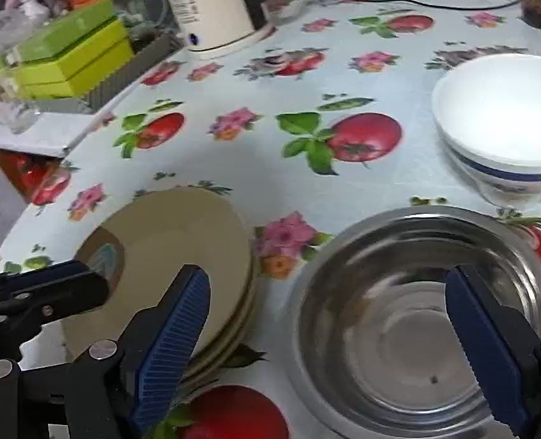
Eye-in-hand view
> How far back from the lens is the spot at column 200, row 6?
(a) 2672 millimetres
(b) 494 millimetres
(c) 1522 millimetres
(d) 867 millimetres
b
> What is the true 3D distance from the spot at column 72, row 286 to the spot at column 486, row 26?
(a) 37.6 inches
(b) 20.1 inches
b
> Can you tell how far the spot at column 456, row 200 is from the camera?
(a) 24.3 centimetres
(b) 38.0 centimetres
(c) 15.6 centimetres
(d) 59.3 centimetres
a
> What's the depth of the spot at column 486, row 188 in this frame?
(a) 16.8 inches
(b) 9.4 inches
b
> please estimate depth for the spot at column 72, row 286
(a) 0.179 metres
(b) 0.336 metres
a
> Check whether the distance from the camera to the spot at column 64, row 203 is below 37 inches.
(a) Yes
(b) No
a
